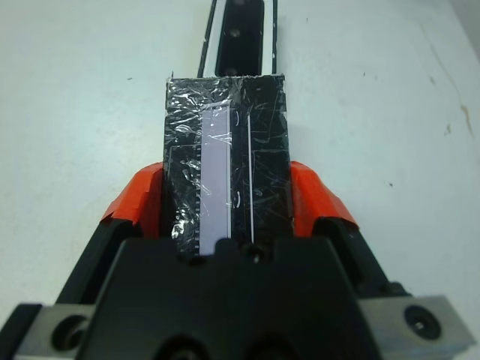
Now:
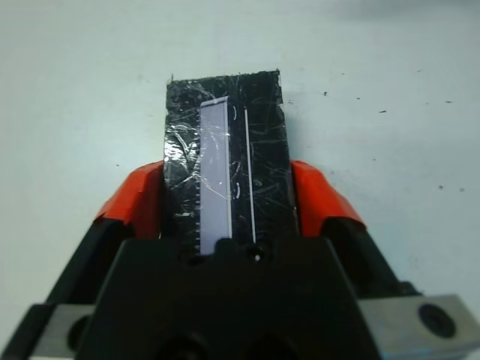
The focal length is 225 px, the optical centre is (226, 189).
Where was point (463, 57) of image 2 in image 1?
[379, 23]
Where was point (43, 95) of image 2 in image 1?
out of view
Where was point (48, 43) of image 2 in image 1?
out of view
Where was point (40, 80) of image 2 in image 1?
out of view
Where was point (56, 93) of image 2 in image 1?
out of view
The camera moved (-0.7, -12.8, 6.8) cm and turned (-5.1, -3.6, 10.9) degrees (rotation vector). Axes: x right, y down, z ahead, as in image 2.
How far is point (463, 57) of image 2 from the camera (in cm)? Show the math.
Same point in image 1: (379, 23)
Lens distortion: too large to triangulate
Depth by eye ≈ 11.7 cm
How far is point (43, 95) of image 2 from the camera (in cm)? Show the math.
Same point in image 1: out of view, so can't triangulate
Depth by eye ≈ 12.7 cm
